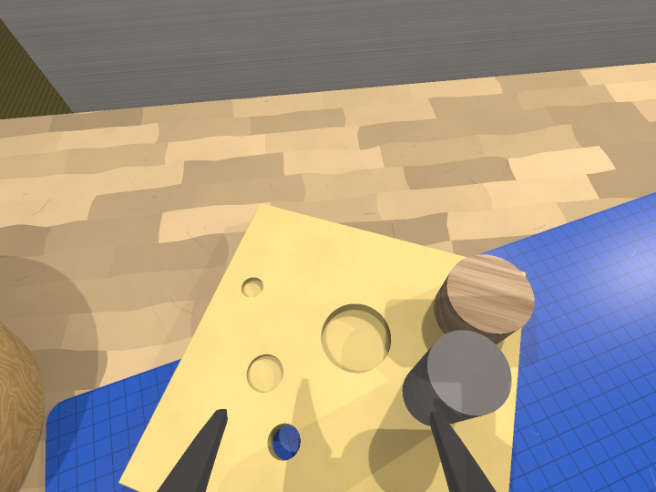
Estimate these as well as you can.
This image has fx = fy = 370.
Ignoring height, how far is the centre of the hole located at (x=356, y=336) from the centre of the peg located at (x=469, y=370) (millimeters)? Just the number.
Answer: 52
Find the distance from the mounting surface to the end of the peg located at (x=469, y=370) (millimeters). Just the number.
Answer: 66
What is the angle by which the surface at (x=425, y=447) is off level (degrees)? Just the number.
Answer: 0
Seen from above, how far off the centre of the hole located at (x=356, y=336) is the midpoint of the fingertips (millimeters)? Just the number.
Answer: 52
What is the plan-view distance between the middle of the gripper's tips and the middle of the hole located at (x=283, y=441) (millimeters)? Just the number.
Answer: 26
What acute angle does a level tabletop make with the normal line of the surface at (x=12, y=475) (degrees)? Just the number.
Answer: 13
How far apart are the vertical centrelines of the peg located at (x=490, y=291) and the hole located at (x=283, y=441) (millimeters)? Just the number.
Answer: 131
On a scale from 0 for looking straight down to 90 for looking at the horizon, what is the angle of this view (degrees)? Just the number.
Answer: 29
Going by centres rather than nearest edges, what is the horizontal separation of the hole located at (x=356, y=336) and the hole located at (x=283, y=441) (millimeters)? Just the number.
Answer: 68
